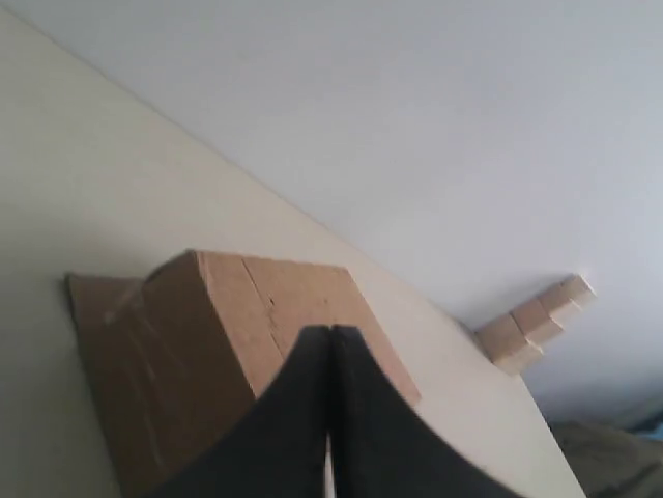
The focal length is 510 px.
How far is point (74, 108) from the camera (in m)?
0.510
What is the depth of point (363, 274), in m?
0.794
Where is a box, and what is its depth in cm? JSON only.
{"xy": [182, 344], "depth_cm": 28.7}
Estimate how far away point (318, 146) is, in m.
0.701
